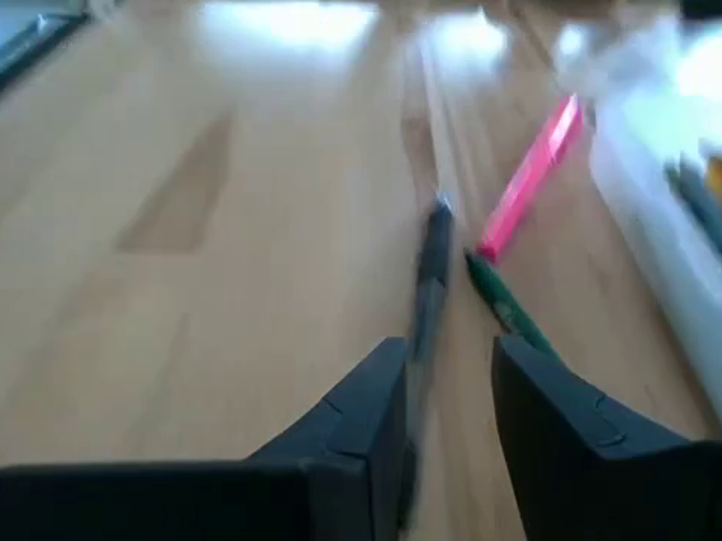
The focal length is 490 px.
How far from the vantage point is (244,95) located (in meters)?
0.30

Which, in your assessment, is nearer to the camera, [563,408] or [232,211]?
[563,408]

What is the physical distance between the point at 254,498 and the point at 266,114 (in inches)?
10.52

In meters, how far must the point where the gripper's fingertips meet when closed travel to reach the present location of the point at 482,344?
0.06

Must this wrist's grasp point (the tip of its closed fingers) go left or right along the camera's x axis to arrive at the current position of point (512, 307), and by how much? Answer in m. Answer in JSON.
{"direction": "right", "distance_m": 0.033}

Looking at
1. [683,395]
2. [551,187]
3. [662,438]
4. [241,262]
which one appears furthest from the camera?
[551,187]

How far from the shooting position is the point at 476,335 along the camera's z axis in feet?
0.54

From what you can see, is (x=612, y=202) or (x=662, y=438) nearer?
(x=662, y=438)

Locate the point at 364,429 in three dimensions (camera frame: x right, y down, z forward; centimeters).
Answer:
(0.1, 2.1, 6.5)

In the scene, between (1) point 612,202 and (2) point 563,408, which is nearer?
(2) point 563,408

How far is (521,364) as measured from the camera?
84 mm

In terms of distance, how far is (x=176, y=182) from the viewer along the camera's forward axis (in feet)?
0.76

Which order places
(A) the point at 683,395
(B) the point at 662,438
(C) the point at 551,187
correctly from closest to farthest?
1. (B) the point at 662,438
2. (A) the point at 683,395
3. (C) the point at 551,187

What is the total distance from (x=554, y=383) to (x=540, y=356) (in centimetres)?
1.4

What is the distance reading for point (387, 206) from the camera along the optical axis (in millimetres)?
219

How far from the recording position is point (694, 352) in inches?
6.02

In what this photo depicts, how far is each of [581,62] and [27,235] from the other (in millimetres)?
346

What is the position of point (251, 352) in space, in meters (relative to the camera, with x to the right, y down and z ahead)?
(-0.035, 0.027, 0.163)

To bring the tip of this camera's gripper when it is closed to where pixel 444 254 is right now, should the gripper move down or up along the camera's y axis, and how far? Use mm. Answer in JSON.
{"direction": "up", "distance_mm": 25}

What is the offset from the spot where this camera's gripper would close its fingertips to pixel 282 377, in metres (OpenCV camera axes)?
(-0.044, 0.015, 0.048)

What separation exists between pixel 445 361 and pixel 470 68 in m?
0.24

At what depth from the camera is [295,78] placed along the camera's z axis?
31.4 cm

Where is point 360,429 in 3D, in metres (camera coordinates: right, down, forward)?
(0.000, 0.021, 0.066)

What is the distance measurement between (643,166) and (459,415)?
17.1 cm

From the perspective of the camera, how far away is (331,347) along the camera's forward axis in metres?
0.16

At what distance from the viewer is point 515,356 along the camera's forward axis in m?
0.09

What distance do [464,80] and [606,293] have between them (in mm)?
191
